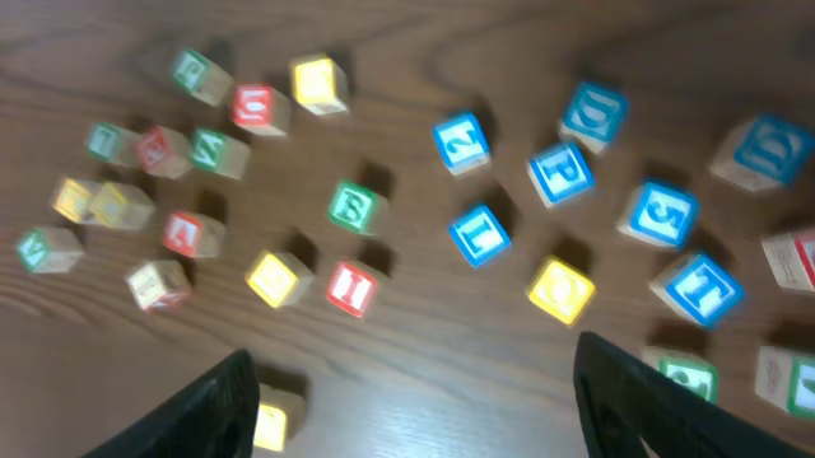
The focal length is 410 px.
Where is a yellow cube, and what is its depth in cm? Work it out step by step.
Position in the image: (562, 290)
Edges: (537, 275), (584, 306)
Span in the image = sqrt((584 - 537)^2 + (306 - 275)^2) = 56 px
Physical span ≈ 3.3 cm
Depth = focal length * physical span / span in the image = 410 * 3.3 / 56 = 24.2 cm
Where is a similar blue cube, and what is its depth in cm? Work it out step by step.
Position in the image: (479, 235)
Edges: (465, 215), (493, 256)
Span in the image = sqrt((493 - 465)^2 + (256 - 215)^2) = 50 px
Physical span ≈ 3.2 cm
Depth = focal length * physical span / span in the image = 410 * 3.2 / 50 = 26.2 cm
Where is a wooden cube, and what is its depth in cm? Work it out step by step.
Position in the image: (49, 248)
Edges: (50, 228), (50, 272)
Span in the image = 272 - 228 = 44 px
Physical span ≈ 4.1 cm
Depth = focal length * physical span / span in the image = 410 * 4.1 / 44 = 38.2 cm
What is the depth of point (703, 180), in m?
0.26
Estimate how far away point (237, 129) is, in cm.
35.2
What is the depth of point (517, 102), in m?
0.29
